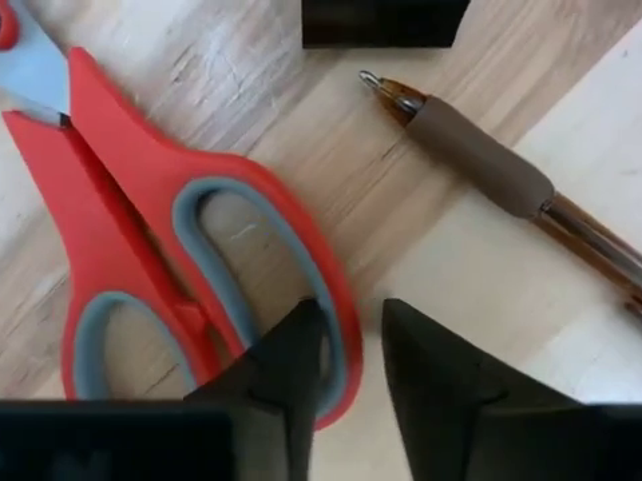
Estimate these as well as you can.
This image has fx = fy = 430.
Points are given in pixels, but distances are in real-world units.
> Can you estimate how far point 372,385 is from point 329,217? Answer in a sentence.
Measured in 3D, the distance from point 329,217 to point 372,385 is 4.1 cm.
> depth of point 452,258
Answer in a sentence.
Looking through the camera, point 452,258 is about 9.6 cm away.
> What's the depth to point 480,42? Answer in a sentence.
The distance from the camera to point 480,42 is 8.8 cm.
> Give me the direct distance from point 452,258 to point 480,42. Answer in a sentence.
The segment joining point 452,258 and point 480,42 has a length of 4.5 cm.
